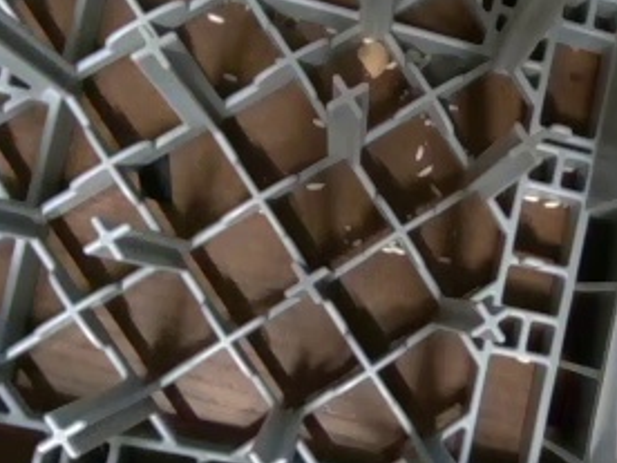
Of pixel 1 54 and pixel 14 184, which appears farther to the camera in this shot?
pixel 14 184

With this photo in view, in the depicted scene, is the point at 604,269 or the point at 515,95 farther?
the point at 515,95

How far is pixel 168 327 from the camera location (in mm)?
295

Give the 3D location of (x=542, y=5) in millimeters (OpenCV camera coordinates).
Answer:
(75, -73, 228)

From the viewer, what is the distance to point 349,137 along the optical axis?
242 mm

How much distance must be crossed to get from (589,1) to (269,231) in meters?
0.16

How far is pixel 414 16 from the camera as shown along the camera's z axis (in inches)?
11.58

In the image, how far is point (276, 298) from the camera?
29.4cm

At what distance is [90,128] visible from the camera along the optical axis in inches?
11.21

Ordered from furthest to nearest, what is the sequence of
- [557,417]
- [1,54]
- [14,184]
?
1. [14,184]
2. [557,417]
3. [1,54]

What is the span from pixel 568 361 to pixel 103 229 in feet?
0.57

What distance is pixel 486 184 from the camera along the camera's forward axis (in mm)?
255

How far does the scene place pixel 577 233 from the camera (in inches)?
10.94

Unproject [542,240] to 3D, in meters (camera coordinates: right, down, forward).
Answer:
(0.096, 0.003, 0.288)

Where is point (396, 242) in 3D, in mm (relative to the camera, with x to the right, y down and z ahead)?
(36, 4, 290)

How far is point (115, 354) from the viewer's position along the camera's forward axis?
0.916 feet

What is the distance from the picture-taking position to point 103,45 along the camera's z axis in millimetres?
288

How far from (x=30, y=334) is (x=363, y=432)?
0.13m

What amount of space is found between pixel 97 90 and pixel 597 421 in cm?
22.3

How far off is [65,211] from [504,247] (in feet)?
0.54

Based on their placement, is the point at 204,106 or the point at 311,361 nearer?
the point at 204,106

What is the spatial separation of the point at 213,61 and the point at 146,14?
31 mm

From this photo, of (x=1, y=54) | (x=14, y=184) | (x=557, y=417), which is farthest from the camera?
(x=14, y=184)
